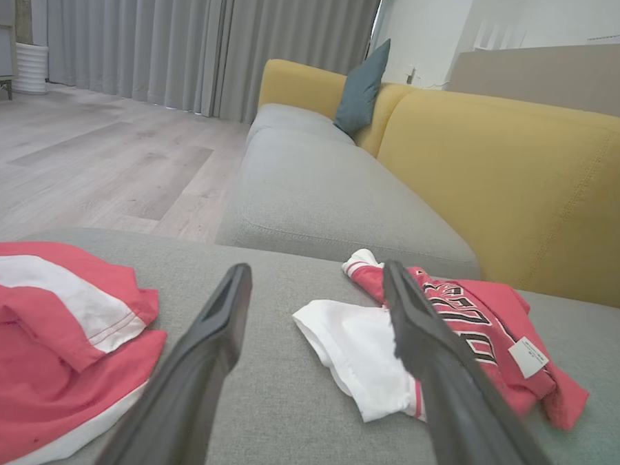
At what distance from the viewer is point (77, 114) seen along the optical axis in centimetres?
237.1

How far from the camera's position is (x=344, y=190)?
81.5 cm

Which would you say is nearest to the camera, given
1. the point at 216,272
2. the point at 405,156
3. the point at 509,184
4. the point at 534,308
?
the point at 216,272

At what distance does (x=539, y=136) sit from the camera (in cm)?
70.4

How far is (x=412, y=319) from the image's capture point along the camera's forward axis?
77 millimetres

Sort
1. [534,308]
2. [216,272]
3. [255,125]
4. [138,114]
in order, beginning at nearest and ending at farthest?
[216,272] → [534,308] → [255,125] → [138,114]

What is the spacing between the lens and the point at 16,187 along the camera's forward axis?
1.23 m

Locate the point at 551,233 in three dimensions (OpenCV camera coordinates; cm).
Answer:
(46.8, 0.1, 63.6)

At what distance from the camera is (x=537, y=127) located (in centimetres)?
72.3

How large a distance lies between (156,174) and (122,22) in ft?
7.92

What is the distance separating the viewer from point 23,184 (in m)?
1.26

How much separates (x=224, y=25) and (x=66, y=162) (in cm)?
235.1

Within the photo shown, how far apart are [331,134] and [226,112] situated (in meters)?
2.15

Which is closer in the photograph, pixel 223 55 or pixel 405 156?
pixel 405 156

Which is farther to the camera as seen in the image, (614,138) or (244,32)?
(244,32)

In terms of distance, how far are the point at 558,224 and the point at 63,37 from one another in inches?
162.74

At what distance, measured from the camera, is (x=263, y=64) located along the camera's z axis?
3378mm

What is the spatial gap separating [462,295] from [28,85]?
11.412ft

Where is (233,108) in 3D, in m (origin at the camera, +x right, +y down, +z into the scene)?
(-0.783, -1.279, 3.516)

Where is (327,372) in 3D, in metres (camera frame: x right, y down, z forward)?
(0.015, 0.117, 0.276)

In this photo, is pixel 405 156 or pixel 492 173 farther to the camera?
pixel 405 156

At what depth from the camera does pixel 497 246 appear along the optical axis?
0.74 m

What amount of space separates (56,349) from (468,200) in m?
0.89
